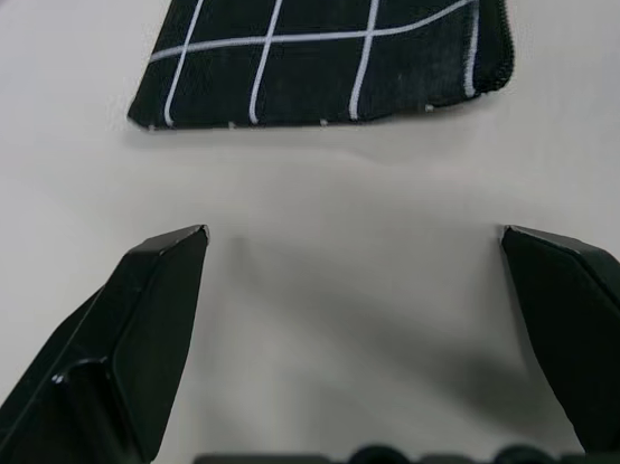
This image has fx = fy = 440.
How far back from the lens is the spot at column 425, row 270?
4.4 in

Quick one: depth of the spot at column 472, row 439?
3.8 in

How far into the scene is the spot at column 458, row 182, counting from the camera?
4.6 in

The spot at column 176, row 10 or the spot at column 282, row 161, farther from camera?
the spot at column 176, row 10

What distance separates the spot at column 282, row 161 from the spot at column 458, row 182?
2.2 in

